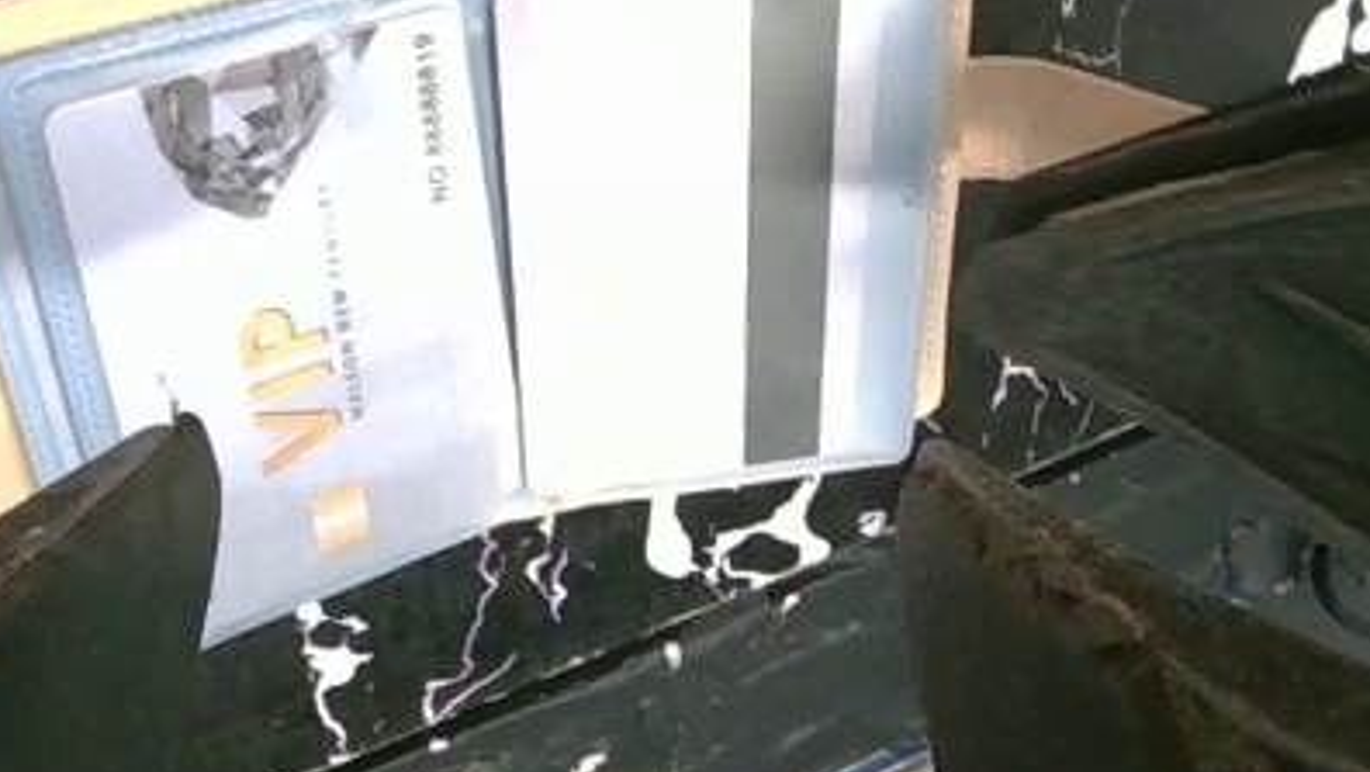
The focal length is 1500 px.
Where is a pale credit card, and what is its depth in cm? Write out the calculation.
Location: (275, 199)
Opposite edges: (109, 379), (497, 275)
Apparent span = sqrt((497 - 109)^2 + (379 - 275)^2) = 402 px
True span ≈ 5.6 cm
Distance = focal length * true span / apparent span = 1500 * 5.6 / 402 = 20.9 cm
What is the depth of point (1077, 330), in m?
0.191
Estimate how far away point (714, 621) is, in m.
0.292
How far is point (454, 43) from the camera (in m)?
0.197
